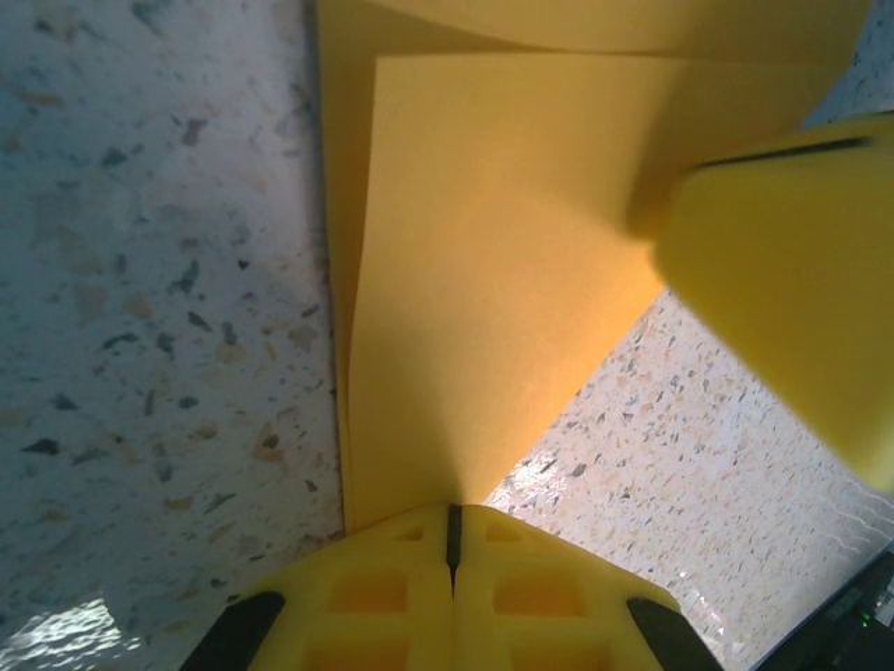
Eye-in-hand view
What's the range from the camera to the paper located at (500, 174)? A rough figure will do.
7cm
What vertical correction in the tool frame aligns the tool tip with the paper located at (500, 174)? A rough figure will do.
6cm up
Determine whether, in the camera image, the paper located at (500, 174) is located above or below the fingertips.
above
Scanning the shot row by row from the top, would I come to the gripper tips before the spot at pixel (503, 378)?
no
